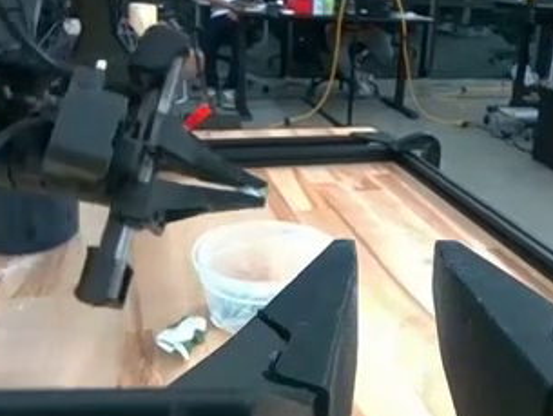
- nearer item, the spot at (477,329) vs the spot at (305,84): the spot at (477,329)
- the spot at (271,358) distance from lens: 0.07 m
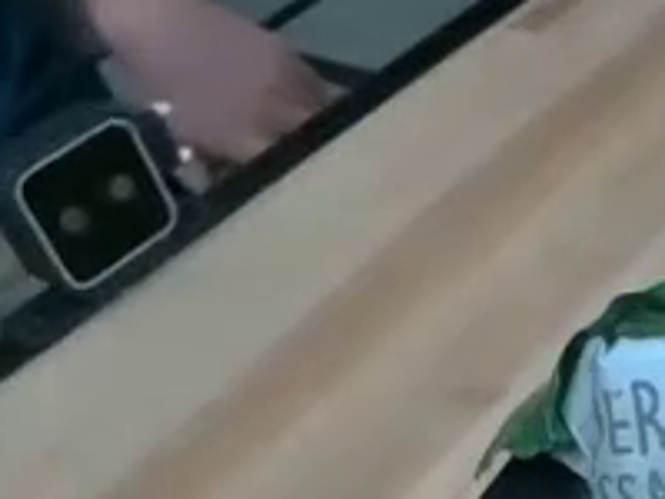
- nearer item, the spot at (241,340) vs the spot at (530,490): the spot at (530,490)
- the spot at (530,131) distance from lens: 0.38 m
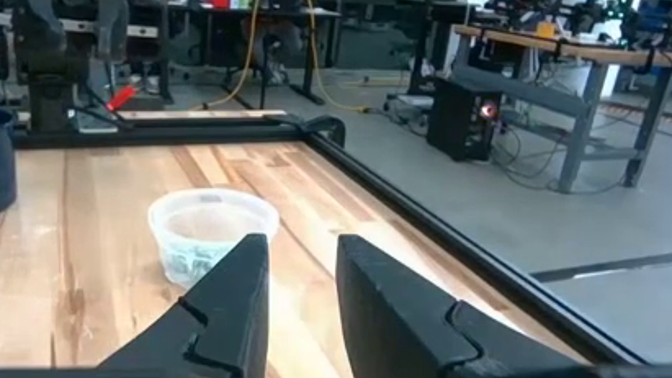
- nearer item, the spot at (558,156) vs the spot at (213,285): the spot at (213,285)
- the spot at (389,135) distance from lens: 3.70 m
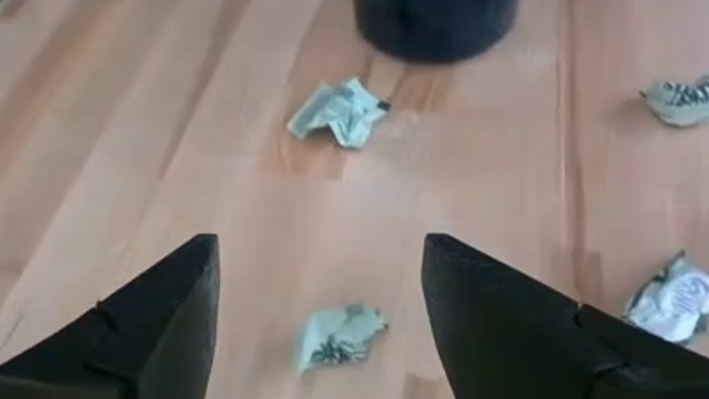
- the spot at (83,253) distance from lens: 0.26 m
